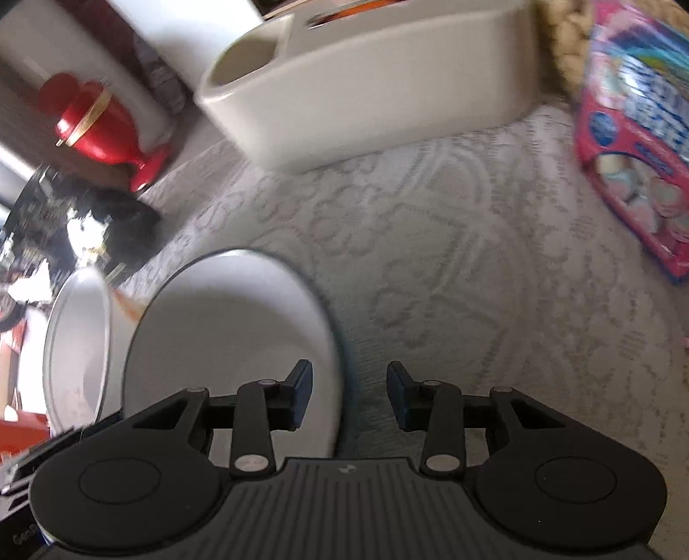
Who's farther from the camera here, the surface at (435, 355) or the surface at (387, 257)?
Answer:
The surface at (387, 257).
If I'm looking through this camera, how far away is the surface at (578, 215) (cm)?
Answer:
~15.8 cm.
Figure out whether the surface at (149, 106) or the surface at (251, 411) is nearer the camera.
Answer:
The surface at (251, 411).
ok so the surface at (456, 415) and the surface at (428, 110), which one is further away from the camera in this shot
Answer:
The surface at (428, 110).
distance the surface at (149, 106) and the surface at (456, 415)
I need it in cm.
Answer:
~171.4 cm.
